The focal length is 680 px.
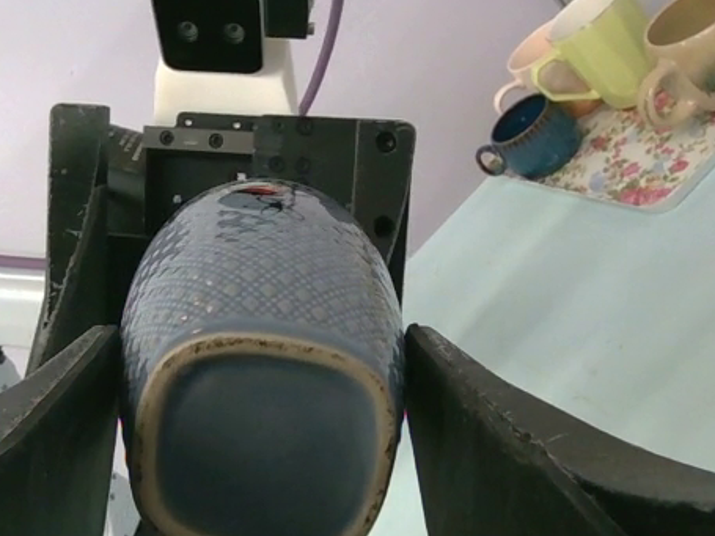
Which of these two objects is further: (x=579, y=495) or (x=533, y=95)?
(x=533, y=95)

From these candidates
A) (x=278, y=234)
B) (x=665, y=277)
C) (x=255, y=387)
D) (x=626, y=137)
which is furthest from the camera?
(x=626, y=137)

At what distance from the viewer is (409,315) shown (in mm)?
778

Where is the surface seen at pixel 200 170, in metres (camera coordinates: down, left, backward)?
(-0.040, 0.064, -0.270)

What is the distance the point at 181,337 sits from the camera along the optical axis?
11.3cm

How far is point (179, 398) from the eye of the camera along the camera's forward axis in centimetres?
11.1

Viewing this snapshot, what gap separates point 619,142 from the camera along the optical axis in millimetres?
713

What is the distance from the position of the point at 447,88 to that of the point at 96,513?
2.771ft

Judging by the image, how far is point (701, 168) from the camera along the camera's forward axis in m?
0.59

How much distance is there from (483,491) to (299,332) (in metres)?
0.04

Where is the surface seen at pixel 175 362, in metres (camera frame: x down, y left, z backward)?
(0.016, 0.031, -0.111)

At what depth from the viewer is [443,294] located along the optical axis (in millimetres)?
757

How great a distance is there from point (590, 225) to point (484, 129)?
0.30 m

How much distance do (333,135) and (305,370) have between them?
0.16 meters

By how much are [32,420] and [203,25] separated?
0.20 meters

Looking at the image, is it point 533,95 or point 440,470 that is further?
point 533,95

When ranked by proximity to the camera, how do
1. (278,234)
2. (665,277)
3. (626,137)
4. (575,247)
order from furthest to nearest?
(626,137)
(575,247)
(665,277)
(278,234)

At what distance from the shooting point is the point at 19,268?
401 mm

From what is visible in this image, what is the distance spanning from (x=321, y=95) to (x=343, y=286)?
0.75m

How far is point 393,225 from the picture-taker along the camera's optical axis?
24.2 cm

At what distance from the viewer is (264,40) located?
0.26 m

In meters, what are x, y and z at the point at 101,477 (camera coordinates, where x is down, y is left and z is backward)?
(0.037, 0.046, -0.116)

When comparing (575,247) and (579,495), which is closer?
(579,495)
